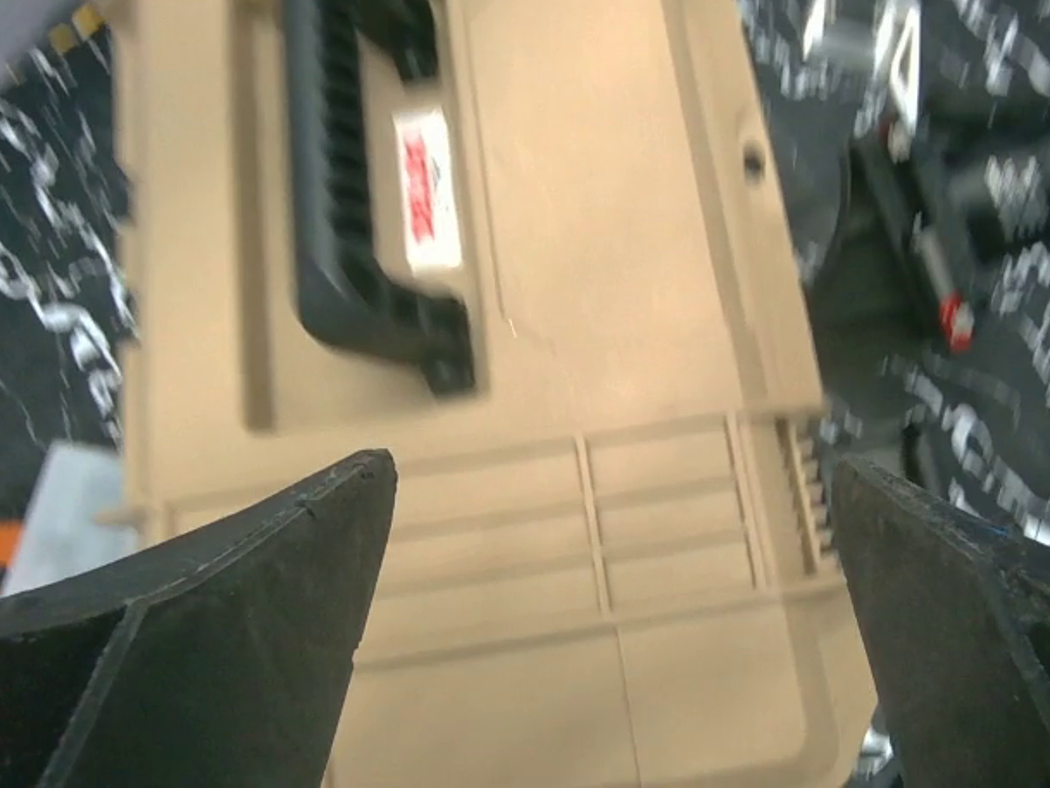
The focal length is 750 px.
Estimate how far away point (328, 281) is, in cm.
20.2
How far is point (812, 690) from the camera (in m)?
0.22
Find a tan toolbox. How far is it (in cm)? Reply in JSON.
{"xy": [611, 645], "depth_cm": 21.7}
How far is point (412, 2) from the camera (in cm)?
26.8
